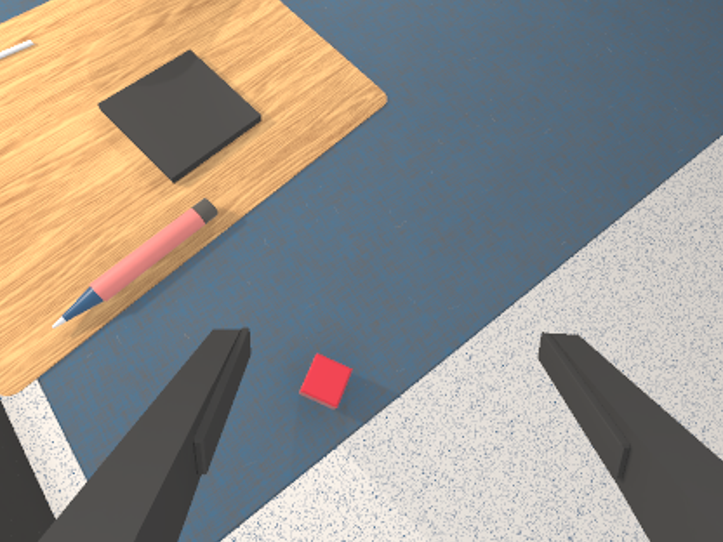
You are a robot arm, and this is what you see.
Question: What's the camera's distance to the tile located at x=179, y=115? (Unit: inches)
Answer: about 16.6 in

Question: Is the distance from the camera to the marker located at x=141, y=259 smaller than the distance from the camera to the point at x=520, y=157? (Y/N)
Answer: Y

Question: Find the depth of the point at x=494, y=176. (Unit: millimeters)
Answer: about 472 mm

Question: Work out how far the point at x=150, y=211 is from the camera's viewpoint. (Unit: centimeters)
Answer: about 40.2 cm

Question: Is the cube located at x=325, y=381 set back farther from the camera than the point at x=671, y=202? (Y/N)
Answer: N

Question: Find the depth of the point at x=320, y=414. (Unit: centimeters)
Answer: about 37.9 cm

